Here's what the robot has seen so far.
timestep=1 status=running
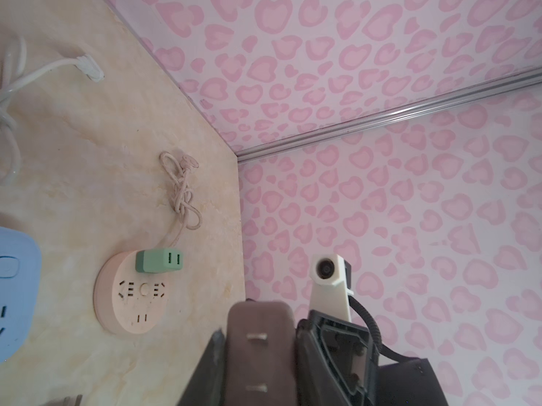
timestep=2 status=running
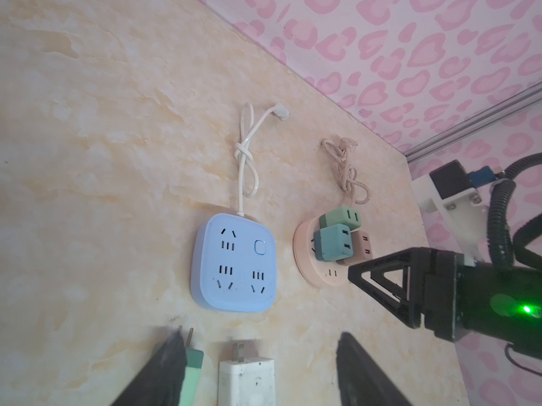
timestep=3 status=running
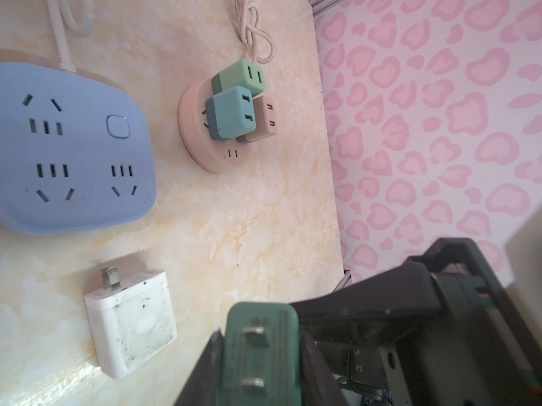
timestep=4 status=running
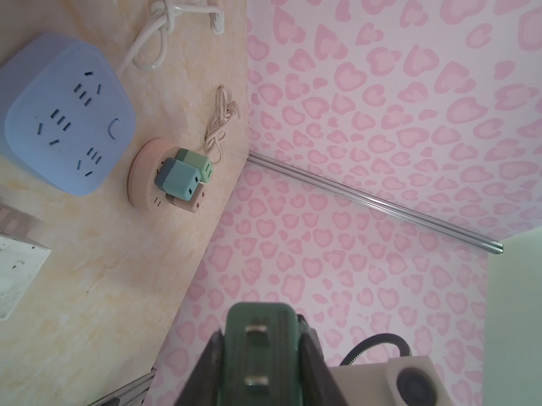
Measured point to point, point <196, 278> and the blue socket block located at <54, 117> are 70 centimeters apart.
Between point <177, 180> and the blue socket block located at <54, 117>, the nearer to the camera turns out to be the blue socket block located at <54, 117>.
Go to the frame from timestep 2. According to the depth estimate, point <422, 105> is 68 centimeters from the camera.
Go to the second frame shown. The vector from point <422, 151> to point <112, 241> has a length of 88 centimeters.
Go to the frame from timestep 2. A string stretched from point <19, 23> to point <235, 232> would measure 30 centimeters.
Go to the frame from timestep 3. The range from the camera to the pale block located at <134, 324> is 18 centimeters.
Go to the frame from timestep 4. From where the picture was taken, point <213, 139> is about 50 centimeters away.
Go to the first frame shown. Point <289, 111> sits 74 centimeters from the camera.
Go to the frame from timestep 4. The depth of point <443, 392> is 16 centimeters.
